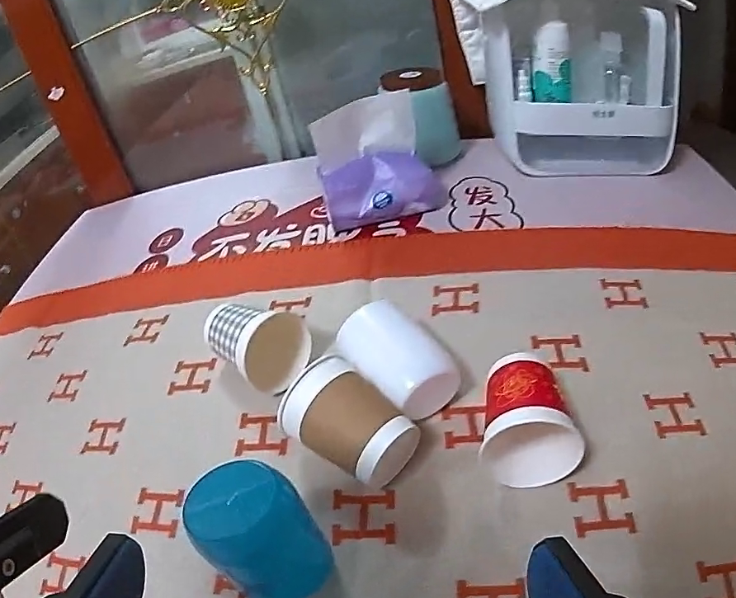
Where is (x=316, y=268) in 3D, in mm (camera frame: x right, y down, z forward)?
(-59, -36, 591)

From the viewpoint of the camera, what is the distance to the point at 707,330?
42.8cm

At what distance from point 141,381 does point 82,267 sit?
1.163 feet

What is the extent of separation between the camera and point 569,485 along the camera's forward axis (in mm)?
335

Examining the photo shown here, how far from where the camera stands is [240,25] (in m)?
0.741

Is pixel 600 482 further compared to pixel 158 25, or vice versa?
pixel 158 25

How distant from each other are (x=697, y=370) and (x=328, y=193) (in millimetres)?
450

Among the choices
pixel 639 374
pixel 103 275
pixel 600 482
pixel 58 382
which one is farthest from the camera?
pixel 103 275

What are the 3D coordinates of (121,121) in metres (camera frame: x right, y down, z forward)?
(-0.454, -0.363, 0.851)

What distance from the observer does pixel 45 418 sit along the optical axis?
481 millimetres

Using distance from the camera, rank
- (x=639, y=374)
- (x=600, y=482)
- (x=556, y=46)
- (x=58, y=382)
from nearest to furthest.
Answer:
(x=600, y=482) → (x=639, y=374) → (x=58, y=382) → (x=556, y=46)

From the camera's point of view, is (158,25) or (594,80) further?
(158,25)

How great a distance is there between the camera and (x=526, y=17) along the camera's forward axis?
564 millimetres

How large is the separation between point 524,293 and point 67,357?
0.543 m

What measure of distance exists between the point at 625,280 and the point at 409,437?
0.315 meters

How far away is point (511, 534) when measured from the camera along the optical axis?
0.315 metres

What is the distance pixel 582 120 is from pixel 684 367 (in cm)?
36.2

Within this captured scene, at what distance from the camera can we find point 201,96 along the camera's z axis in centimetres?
83.4

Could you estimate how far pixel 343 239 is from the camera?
24.76 inches

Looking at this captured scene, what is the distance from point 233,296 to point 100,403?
196 millimetres

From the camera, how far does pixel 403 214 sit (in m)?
0.640

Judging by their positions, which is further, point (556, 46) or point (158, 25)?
point (158, 25)

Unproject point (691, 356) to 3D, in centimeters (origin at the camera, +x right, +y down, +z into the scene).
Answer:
(30.6, 3.7, 40.8)
